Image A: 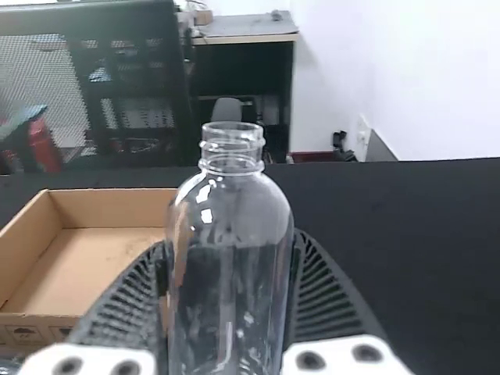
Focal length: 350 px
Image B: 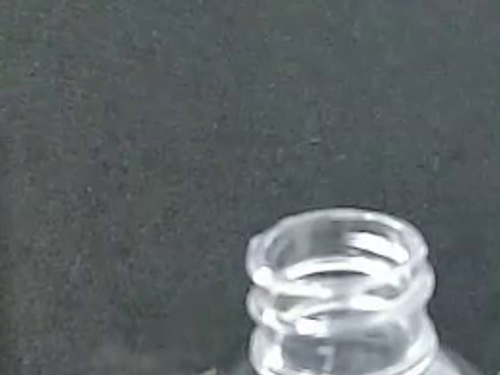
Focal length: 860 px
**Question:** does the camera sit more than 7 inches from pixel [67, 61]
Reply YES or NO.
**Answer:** YES

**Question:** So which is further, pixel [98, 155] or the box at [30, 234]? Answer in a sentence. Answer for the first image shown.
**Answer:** In terms of distance to the camera, between pixel [98, 155] and the box at [30, 234] the larger belongs to pixel [98, 155].

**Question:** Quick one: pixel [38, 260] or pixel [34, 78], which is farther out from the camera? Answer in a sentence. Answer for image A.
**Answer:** Out of pixel [34, 78] and pixel [38, 260], the one further from the camera is pixel [34, 78].

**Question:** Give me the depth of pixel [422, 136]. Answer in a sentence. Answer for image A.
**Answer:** The distance from the camera to pixel [422, 136] is 40.7 inches.

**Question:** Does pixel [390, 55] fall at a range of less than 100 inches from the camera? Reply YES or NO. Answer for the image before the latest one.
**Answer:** YES

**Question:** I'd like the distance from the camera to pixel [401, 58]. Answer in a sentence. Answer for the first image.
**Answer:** Pixel [401, 58] lies at roughly 43.4 inches from the camera.

